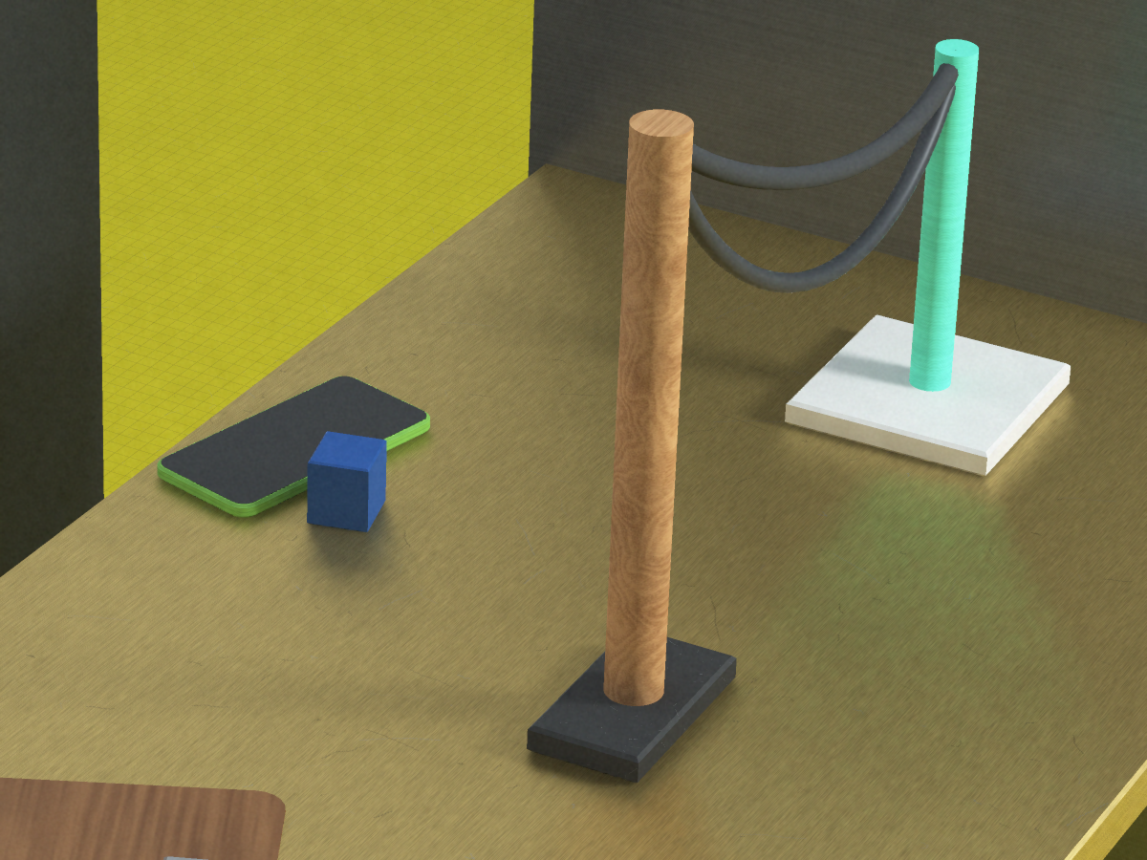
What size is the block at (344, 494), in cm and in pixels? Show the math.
Actual size ≈ 5.0 cm
Edges: (340, 527), (353, 434)
Size in pixels = √((353 − 340)² + (527 − 434)²) = 94 px
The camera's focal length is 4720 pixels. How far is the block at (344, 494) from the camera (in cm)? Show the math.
Distance = focal length × actual size ÷ size in pixels = 4720 × 5.0 ÷ 94 = 251.1 cm
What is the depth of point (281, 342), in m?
4.019
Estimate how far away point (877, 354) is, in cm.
263.5
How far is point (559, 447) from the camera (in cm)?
256.0
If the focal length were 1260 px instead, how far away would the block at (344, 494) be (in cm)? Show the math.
Distance = focal length × actual size ÷ size in pixels = 1260 × 5.0 ÷ 94 = 67.0 cm
